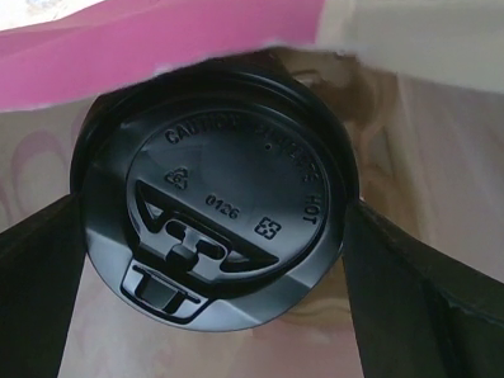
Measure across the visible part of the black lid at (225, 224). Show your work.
Physical span ≈ 8.0 cm
Edge pixels: (186, 70), (252, 325)
Span in the image = √((252 - 186)² + (325 - 70)²) = 263 px
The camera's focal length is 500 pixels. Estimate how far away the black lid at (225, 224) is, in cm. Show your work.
Depth = focal length × physical span / span in the image = 500 × 8.0 / 263 = 15.2 cm
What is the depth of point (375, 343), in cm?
11.1
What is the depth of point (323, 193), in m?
0.140
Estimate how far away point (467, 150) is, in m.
0.278
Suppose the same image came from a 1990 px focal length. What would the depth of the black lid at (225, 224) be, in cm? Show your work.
Depth = focal length × physical span / span in the image = 1990 × 8.0 / 263 = 60.5 cm
